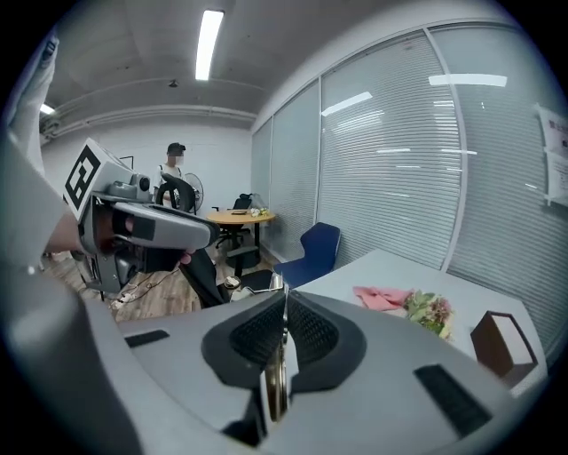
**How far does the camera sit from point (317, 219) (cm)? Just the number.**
131

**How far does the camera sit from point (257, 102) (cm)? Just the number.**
228

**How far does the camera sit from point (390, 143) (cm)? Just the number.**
65

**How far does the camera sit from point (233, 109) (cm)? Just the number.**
210

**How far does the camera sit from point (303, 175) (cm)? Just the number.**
141

